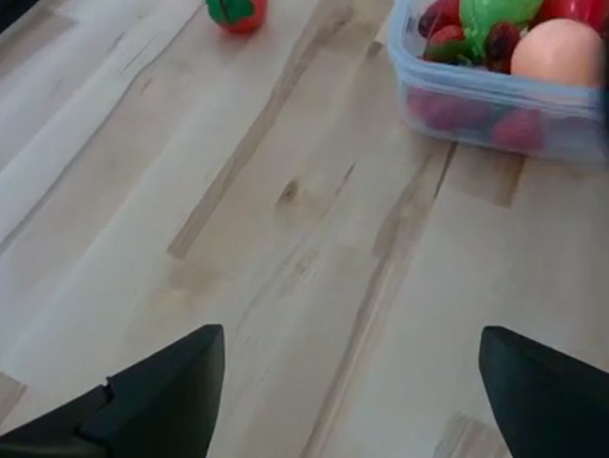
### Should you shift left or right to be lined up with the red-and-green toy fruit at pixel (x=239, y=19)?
left

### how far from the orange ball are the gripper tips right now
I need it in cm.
24.8

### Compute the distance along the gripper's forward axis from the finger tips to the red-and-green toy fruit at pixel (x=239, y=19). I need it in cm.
29.3

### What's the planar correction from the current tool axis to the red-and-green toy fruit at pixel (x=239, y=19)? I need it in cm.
left by 6.4 and up by 10.4

